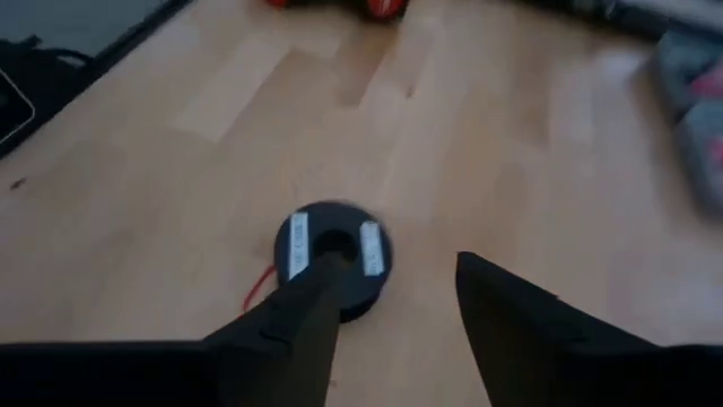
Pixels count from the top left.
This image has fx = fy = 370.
How far left or right of the fingertips is the small black spool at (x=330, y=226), in centimeters? Tell me briefly. Answer: From here, 3.1 cm left.
how far ahead along the gripper direction is the small black spool
Answer in centimeters. Tell me briefly. Answer: About 10.2 cm.
